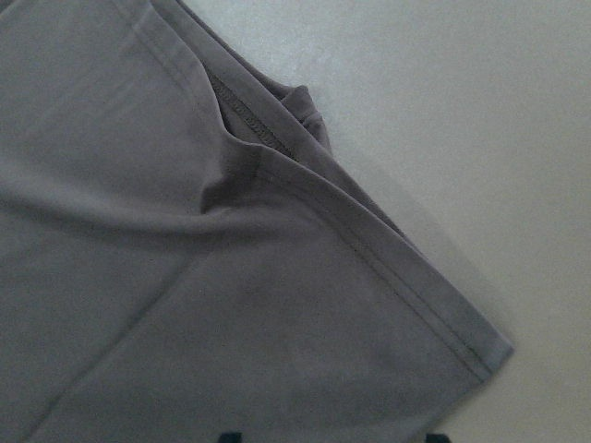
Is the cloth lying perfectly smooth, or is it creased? Creased, with folds
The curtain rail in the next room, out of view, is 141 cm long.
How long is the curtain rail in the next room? 141 cm
Give an estimate of the distance between the spot at pixel [397, 278] and the point at [118, 322]. approx. 14.9 cm
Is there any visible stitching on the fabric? Yes, there are lines of stitching along its edge.
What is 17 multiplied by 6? 102
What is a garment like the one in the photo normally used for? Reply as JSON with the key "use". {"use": "wearing on the body"}
